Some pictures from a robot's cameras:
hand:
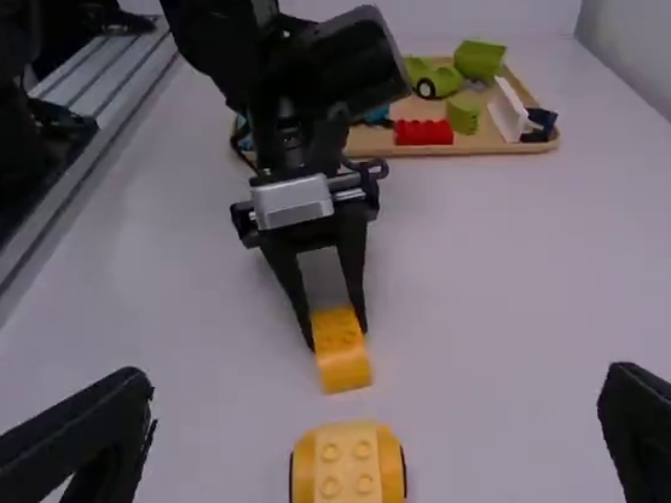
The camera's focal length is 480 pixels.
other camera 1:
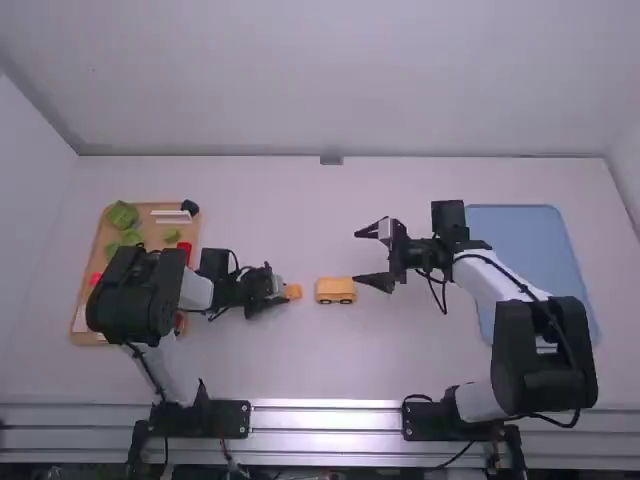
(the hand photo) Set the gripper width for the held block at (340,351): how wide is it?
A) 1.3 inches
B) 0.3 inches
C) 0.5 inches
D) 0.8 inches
A

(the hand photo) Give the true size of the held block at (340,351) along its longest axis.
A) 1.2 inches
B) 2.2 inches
B

